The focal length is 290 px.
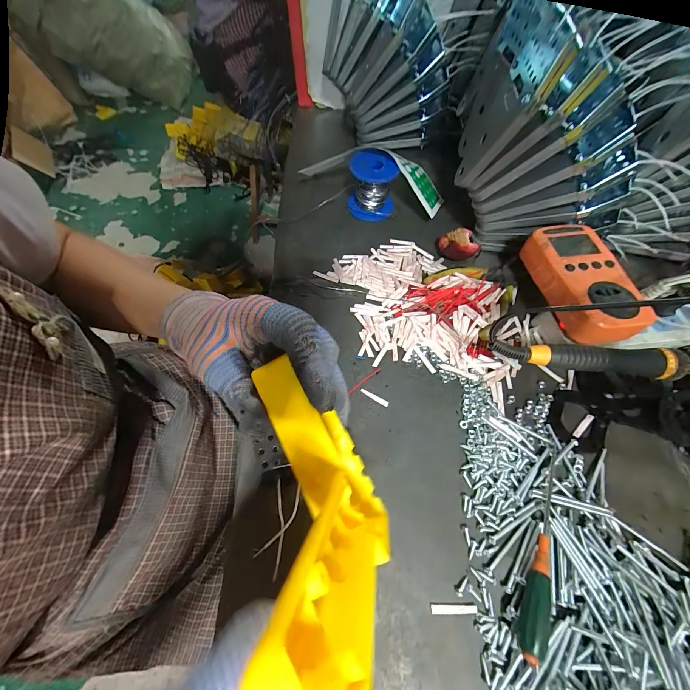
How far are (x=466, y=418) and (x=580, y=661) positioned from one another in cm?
17.2

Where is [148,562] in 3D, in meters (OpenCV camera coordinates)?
(-0.188, 0.209, 0.282)

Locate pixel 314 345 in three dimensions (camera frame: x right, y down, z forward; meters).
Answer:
(-0.015, 0.000, 0.150)

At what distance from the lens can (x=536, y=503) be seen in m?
0.247

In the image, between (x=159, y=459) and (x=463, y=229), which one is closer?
(x=159, y=459)

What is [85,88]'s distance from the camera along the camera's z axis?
1834 millimetres

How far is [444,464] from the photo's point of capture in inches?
10.34

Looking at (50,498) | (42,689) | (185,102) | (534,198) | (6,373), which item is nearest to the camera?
(6,373)

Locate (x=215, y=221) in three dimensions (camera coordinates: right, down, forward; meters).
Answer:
(-0.669, -0.640, 1.527)

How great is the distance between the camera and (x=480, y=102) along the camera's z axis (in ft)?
1.128

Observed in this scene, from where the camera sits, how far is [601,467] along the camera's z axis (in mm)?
259

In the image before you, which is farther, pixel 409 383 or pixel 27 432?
pixel 409 383

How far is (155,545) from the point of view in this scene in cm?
28.7

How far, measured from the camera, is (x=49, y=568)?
178 millimetres

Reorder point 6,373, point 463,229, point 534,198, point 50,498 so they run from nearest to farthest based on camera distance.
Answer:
point 6,373 → point 50,498 → point 534,198 → point 463,229

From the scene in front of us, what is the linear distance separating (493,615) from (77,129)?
2718 mm

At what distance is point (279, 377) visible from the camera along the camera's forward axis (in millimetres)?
156

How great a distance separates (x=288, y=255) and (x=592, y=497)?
39.9 centimetres

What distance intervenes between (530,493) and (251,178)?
1.342 meters

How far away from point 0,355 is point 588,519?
16.18 inches

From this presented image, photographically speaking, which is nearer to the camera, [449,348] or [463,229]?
[449,348]

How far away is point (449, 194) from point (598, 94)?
0.192m

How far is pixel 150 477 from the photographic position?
280mm
